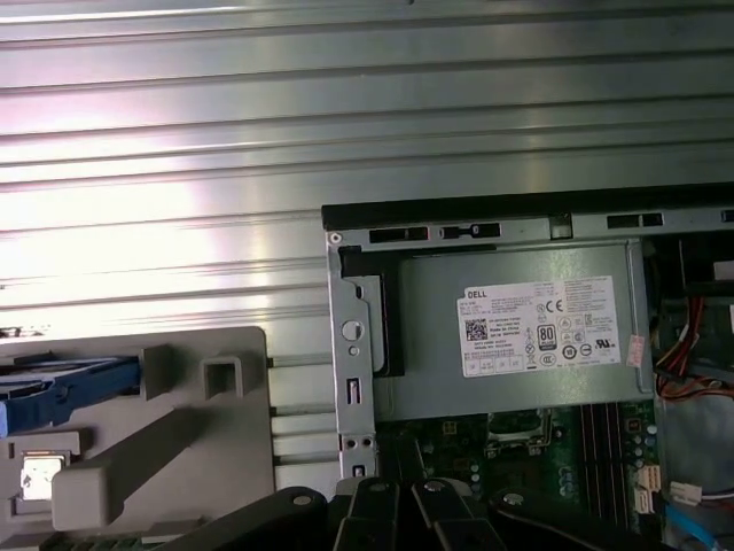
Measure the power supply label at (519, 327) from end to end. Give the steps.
Actual span ≈ 7.7 cm
Edge pixels: (460, 333), (616, 319)
Span in pixels = √((616 - 460)² + (333 - 319)²) = 157 px
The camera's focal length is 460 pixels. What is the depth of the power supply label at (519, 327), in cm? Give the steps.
Distance = focal length × actual span / span in pixels = 460 × 7.7 / 157 = 22.6 cm
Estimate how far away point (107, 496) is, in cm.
22.3
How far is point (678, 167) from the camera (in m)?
0.390
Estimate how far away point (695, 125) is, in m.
0.392
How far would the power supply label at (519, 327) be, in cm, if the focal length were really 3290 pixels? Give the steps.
Distance = focal length × actual span / span in pixels = 3290 × 7.7 / 157 = 161.4 cm
